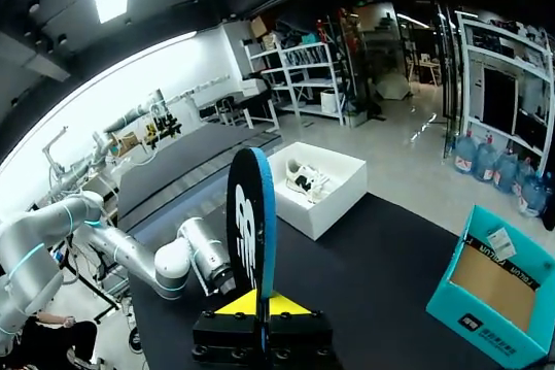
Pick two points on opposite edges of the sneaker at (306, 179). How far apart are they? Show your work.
Real span ≈ 11.2 cm
Edge pixels: (299, 192), (313, 168)
Span in the image = sqrt((313 - 299)^2 + (192 - 168)^2) = 28 px
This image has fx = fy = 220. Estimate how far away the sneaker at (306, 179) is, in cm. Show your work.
Depth = focal length * real span / span in the image = 220 * 11.2 / 28 = 88.0 cm
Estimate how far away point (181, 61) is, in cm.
356.9
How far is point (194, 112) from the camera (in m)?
3.501
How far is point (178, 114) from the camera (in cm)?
364.7
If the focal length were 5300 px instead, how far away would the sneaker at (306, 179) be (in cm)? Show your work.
Depth = focal length * real span / span in the image = 5300 * 11.2 / 28 = 2120.0 cm
